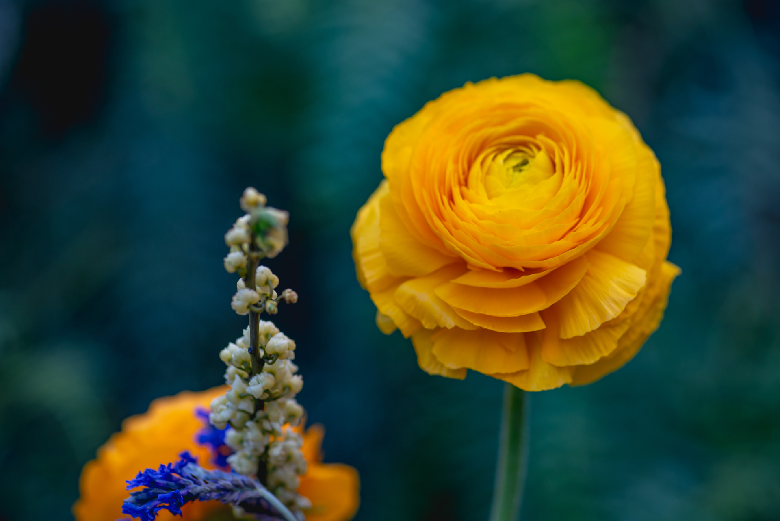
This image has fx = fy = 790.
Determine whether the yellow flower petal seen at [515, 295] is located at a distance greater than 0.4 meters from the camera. No
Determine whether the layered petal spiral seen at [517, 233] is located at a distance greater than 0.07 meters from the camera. Yes
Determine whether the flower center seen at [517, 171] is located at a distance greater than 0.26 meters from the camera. No
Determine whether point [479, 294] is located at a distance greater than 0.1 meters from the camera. Yes
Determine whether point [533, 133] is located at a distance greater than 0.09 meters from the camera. Yes
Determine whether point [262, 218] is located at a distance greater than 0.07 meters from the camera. Yes
